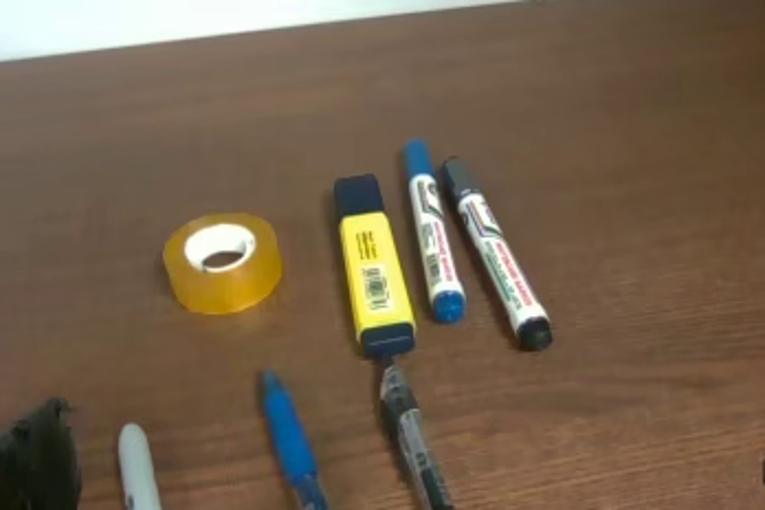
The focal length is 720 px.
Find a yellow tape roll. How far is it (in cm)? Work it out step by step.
Location: (223, 264)
Edges: (167, 272), (278, 256)
Apparent span = √((278 - 167)² + (272 - 256)²) = 112 px
Physical span ≈ 5.2 cm
Distance = focal length × physical span / apparent span = 720 × 5.2 / 112 = 33.4 cm
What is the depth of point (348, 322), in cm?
32.8
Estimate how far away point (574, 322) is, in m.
0.323
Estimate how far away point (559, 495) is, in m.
0.255
